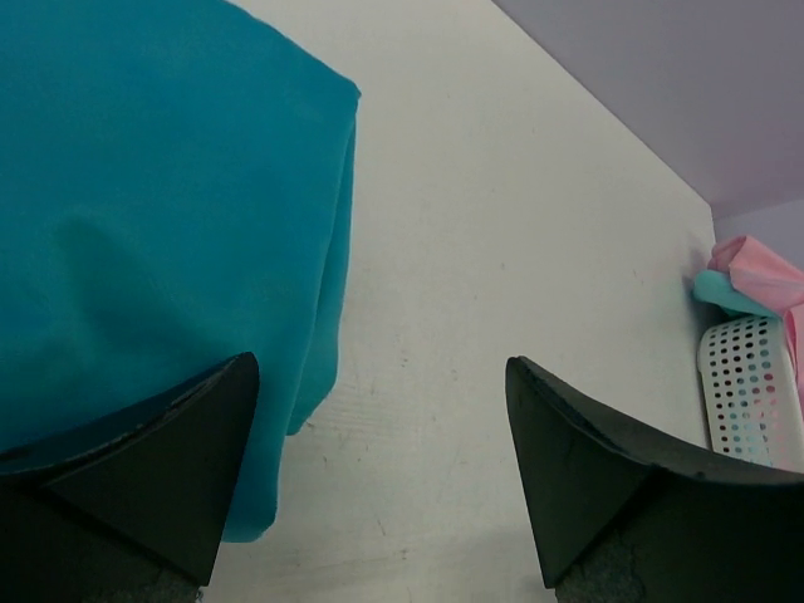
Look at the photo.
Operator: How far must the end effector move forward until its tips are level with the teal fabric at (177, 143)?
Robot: 0.063m
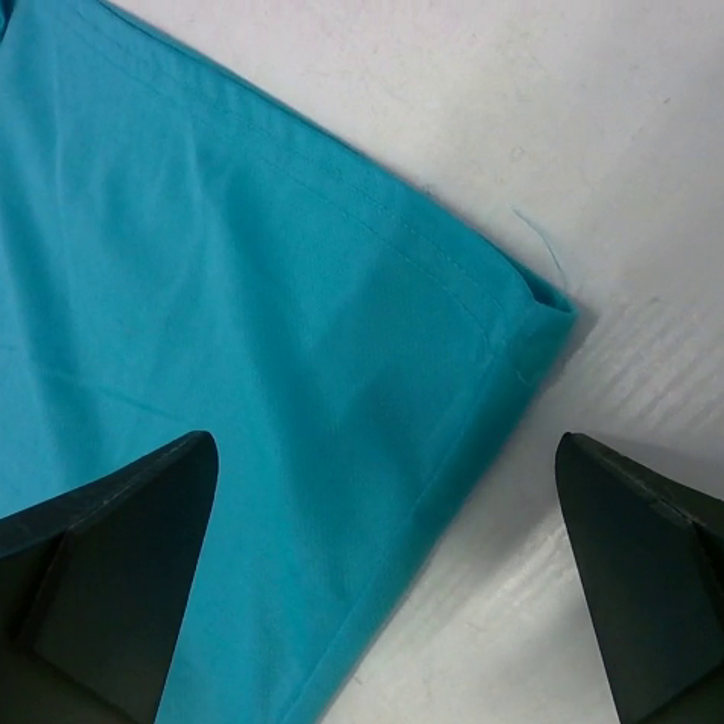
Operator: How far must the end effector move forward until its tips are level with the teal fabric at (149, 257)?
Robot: 0.104m
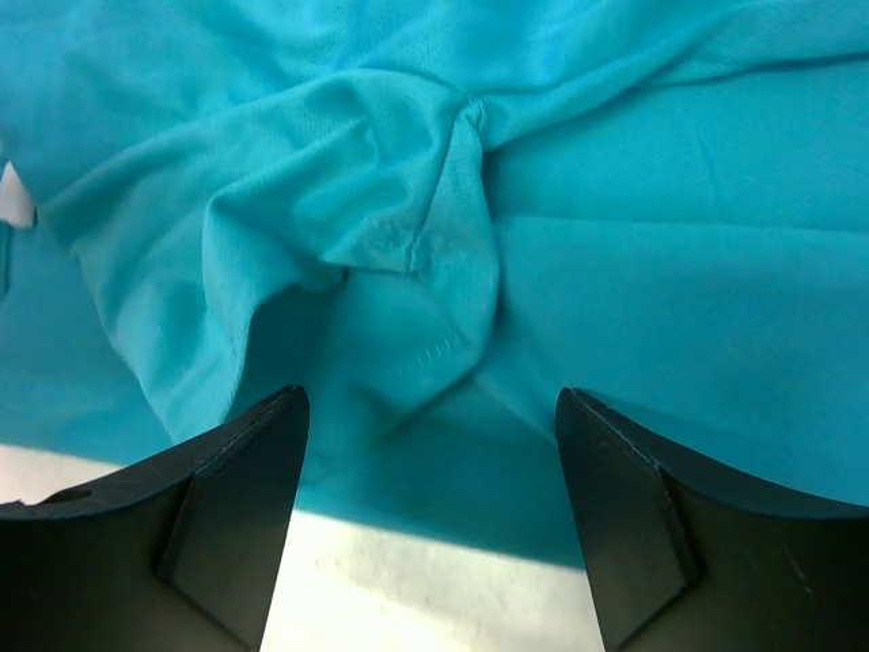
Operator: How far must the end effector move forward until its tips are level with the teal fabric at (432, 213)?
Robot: 0.037m
